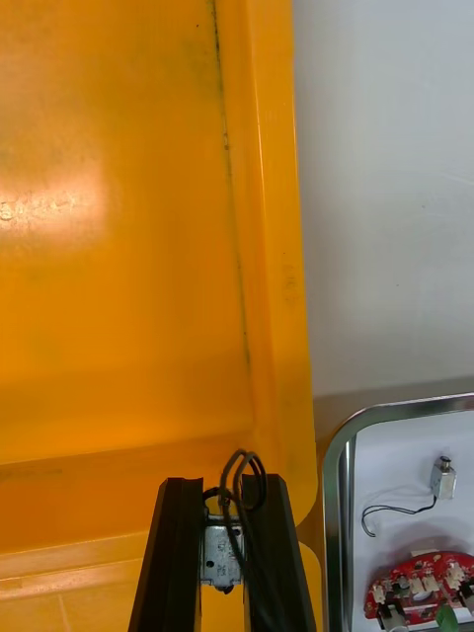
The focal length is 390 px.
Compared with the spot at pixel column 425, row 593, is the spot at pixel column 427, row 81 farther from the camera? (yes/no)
no
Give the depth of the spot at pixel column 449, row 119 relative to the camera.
21.6 cm
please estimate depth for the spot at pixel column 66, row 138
20.1 cm
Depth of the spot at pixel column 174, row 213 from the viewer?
21.5 cm
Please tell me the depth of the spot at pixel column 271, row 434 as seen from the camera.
19.7 cm
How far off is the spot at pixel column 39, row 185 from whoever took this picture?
20.5 cm
